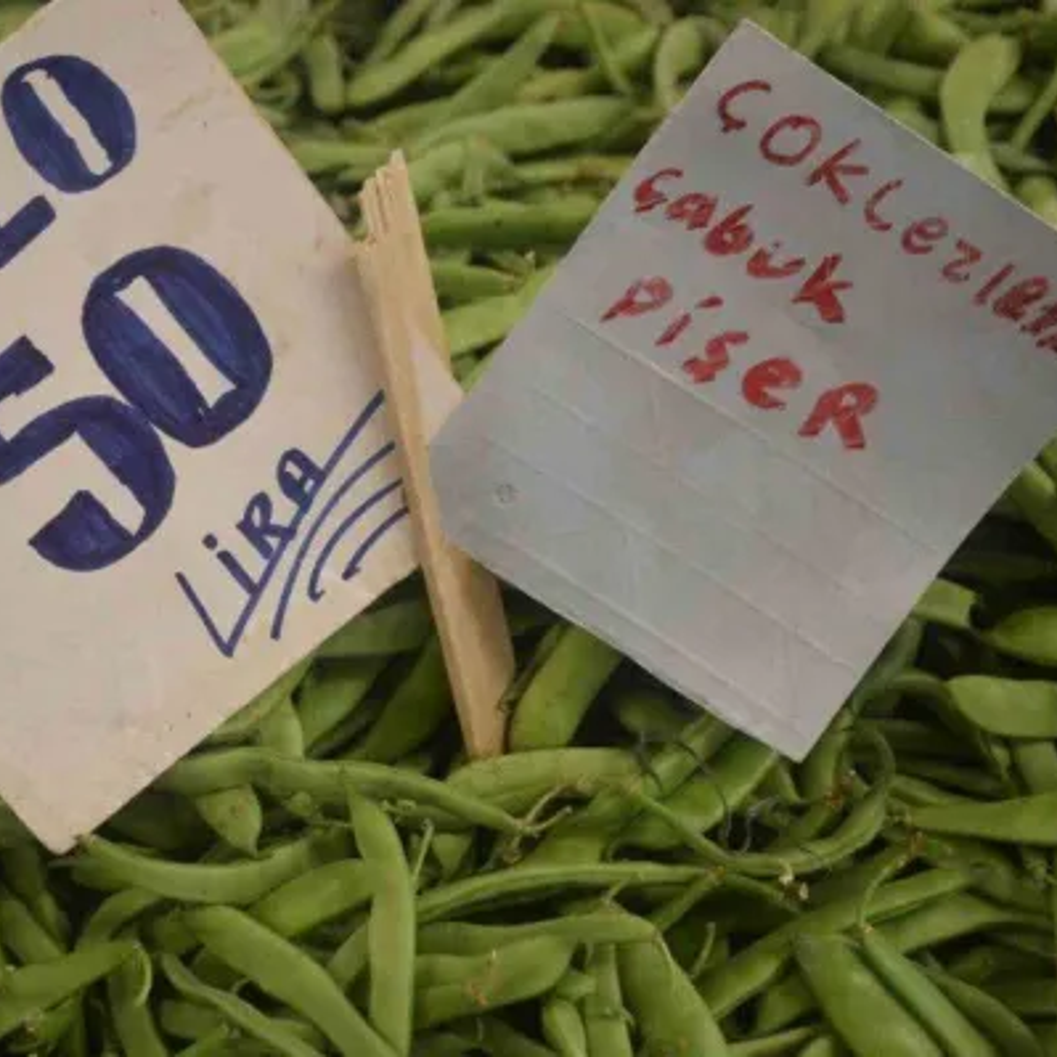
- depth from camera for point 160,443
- 0.855m
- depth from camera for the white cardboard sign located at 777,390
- 0.819m
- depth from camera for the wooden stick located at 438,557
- 0.868m
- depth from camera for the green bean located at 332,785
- 0.849m
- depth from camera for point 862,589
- 0.833m
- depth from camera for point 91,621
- 0.851m
